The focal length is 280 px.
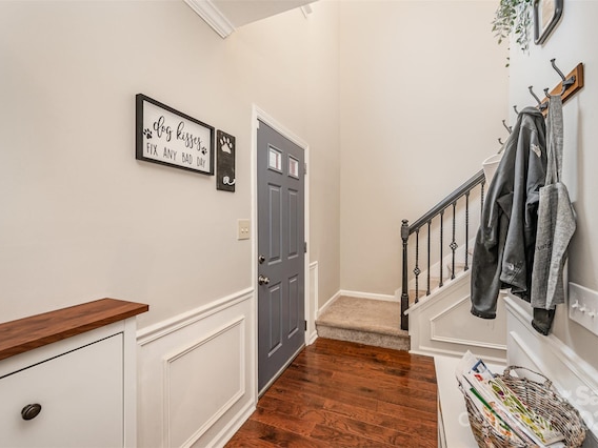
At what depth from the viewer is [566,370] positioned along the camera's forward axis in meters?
0.89

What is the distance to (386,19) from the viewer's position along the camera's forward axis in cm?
379

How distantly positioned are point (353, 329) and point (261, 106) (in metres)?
2.31

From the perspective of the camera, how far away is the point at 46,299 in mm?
904

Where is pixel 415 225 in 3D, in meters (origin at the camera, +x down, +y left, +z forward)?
(0.02, -1.19, 2.85)

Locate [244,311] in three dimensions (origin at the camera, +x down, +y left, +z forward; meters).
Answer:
(0.58, 0.35, 1.87)

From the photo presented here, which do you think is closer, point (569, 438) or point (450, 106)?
point (569, 438)

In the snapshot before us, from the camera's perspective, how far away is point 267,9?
147 centimetres

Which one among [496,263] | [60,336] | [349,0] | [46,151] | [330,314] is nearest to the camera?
[60,336]

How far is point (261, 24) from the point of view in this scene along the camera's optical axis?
203 cm

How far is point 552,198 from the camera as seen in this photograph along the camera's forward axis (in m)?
0.86

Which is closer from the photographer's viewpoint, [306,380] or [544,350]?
[544,350]

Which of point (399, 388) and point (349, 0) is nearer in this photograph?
point (399, 388)

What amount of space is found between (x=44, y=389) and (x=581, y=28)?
179 cm

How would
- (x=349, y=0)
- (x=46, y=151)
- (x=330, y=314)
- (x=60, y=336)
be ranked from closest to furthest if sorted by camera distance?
(x=60, y=336) < (x=46, y=151) < (x=330, y=314) < (x=349, y=0)

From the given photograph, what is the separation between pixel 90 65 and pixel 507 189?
5.25 feet

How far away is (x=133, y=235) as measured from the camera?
1166 millimetres

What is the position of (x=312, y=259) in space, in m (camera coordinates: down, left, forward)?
(0.38, -0.15, 3.04)

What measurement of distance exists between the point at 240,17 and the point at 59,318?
161 cm

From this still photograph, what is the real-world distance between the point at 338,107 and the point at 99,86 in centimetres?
346

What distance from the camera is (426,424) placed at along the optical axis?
5.87ft

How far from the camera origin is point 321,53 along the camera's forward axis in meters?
3.33

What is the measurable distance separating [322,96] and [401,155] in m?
1.32
